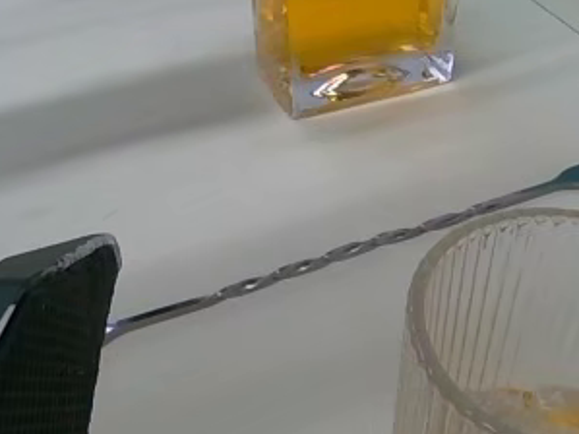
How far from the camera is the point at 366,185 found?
12.88 inches

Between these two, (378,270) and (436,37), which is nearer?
(378,270)

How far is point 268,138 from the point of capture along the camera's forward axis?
1.168 feet

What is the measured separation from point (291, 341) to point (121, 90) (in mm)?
187

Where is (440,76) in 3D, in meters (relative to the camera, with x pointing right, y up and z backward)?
(0.078, 0.073, -0.390)

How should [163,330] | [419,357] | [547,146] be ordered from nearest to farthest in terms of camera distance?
[419,357] → [163,330] → [547,146]

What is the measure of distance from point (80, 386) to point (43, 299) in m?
0.01

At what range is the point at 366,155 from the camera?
1.128 ft

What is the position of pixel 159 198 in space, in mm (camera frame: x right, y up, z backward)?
(-55, 8, -322)

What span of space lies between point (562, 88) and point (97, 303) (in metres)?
0.34

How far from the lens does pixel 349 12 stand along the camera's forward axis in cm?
34.8

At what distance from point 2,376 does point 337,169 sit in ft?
0.90

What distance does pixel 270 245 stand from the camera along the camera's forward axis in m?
0.30

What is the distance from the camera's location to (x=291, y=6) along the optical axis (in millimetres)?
341

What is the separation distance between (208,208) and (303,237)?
1.72 inches

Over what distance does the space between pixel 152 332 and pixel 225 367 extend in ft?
0.10

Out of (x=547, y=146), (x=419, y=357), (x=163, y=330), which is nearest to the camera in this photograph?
(x=419, y=357)

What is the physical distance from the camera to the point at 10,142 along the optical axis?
355mm

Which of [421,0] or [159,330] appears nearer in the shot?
[159,330]

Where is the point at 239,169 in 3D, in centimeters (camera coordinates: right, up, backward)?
(-2.2, 2.1, -33.7)

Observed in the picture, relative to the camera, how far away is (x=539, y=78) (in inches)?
15.50

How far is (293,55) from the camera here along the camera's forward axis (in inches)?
13.92

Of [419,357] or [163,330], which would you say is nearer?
[419,357]
